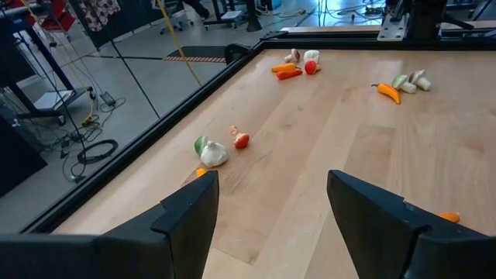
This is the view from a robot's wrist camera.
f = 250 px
### left/right distance from the fingertips to the orange toy pepper at [384, 88]
Use mm. No need to be exact. Spell it out.
Right: two hundred nine millimetres.

### If the hand keeps moving straight where it points, how far until the fingertips are level with the larger garlic bulb at [214, 155] (mm)? No need to be exact. Spell it out.
Two hundred seventeen millimetres.

### How far do I need to slide sideways to line up with the larger garlic bulb at [214, 155] (mm)? No need to be exact. Spell it out.
Left: fifty-nine millimetres.

